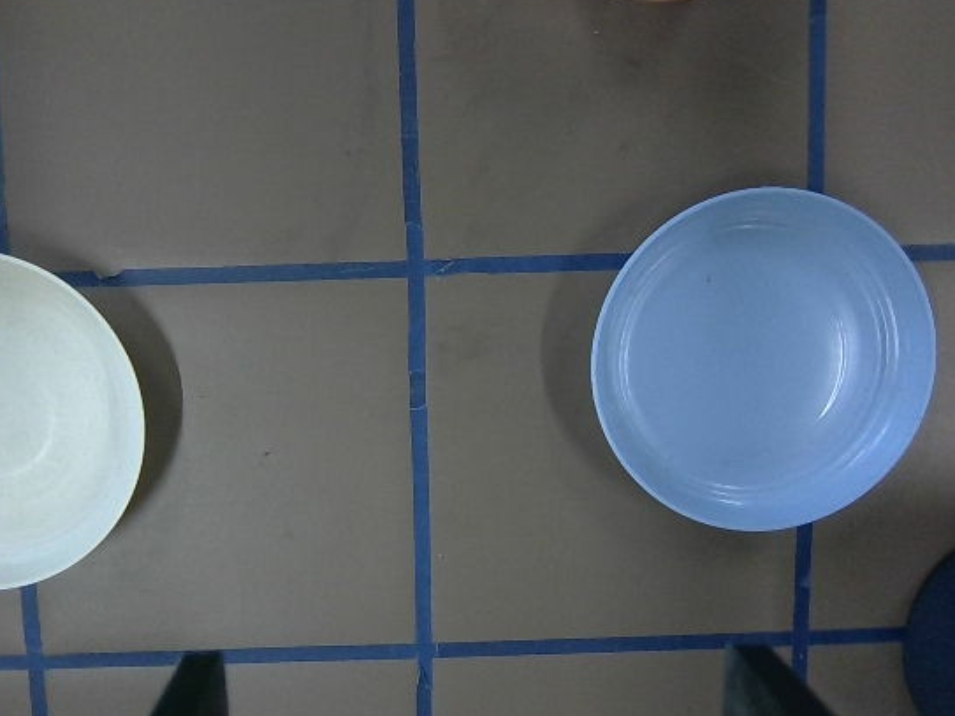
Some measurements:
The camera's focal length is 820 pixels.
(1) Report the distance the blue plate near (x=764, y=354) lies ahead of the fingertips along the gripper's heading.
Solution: Something like 33.9 cm.
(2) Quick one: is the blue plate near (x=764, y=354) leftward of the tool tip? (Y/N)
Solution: N
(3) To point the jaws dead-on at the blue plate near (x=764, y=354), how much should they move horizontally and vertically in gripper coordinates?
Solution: Move the gripper 20.1 cm right and 3.1 cm up.
